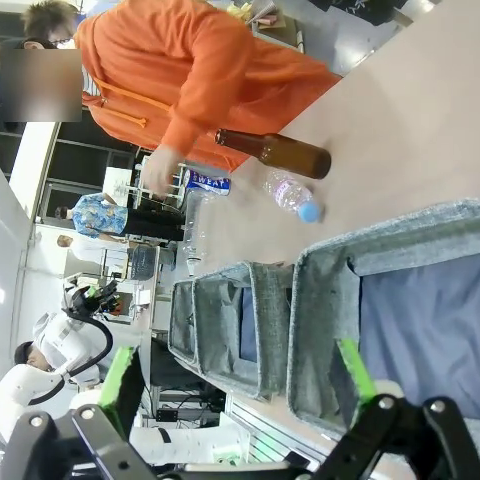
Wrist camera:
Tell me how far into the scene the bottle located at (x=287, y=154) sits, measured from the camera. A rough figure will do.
approximately 54 cm

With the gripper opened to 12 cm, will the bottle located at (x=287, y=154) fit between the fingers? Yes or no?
yes

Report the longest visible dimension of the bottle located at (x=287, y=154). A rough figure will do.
approximately 19 cm

